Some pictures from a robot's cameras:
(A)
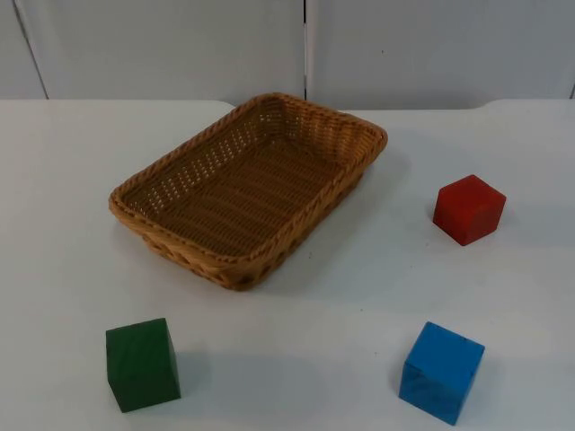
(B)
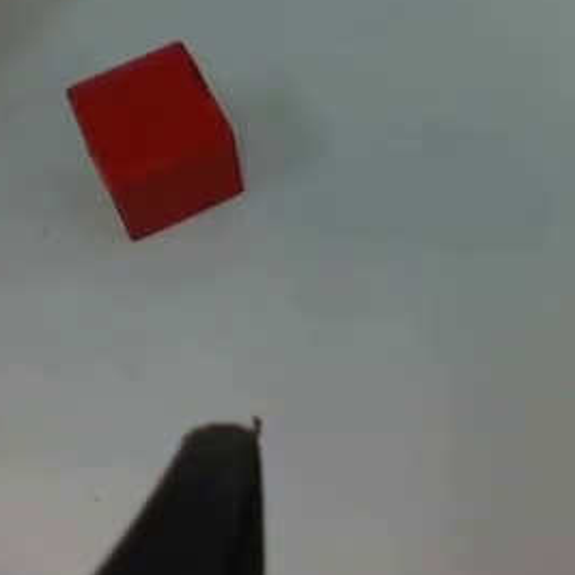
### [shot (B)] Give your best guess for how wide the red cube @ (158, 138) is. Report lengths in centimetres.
Maybe 5.1cm.

